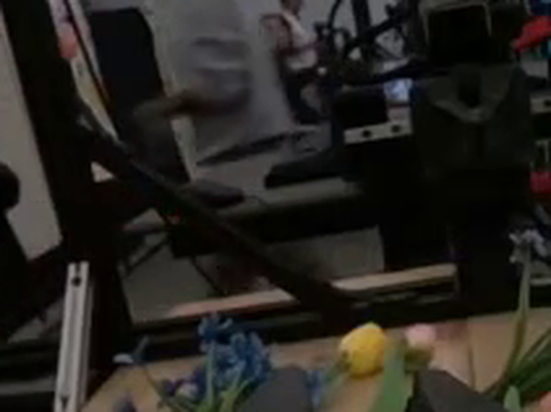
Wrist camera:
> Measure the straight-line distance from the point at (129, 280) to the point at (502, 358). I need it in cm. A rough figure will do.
38
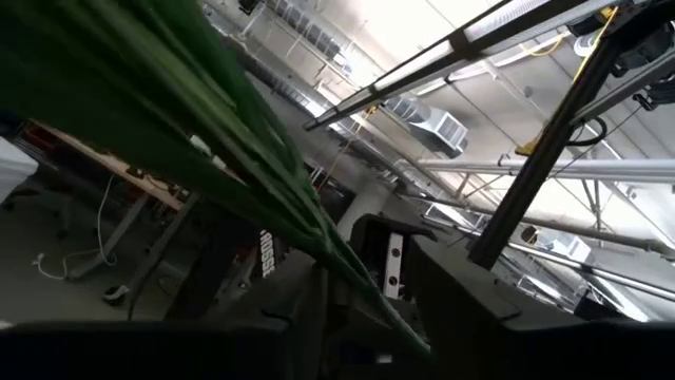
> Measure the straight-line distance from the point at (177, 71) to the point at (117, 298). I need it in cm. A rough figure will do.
273
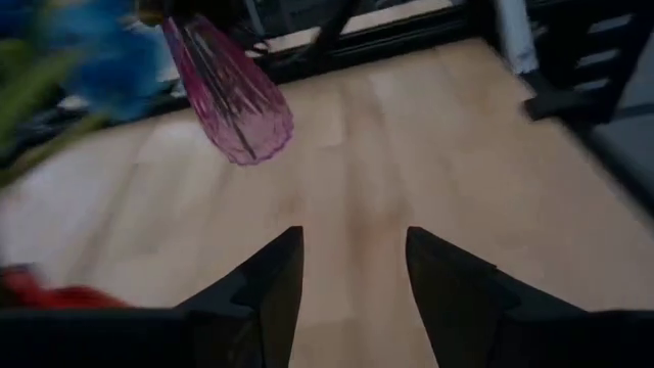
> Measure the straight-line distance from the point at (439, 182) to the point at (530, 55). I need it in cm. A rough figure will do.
20
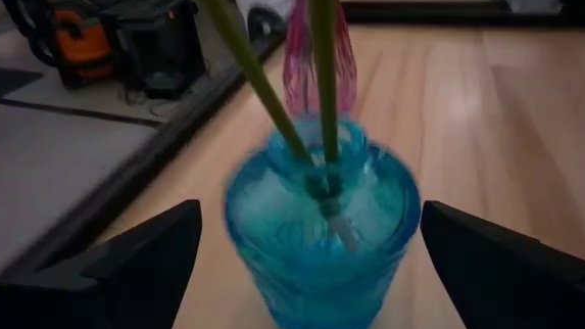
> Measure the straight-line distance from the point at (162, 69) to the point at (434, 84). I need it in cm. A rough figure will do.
202
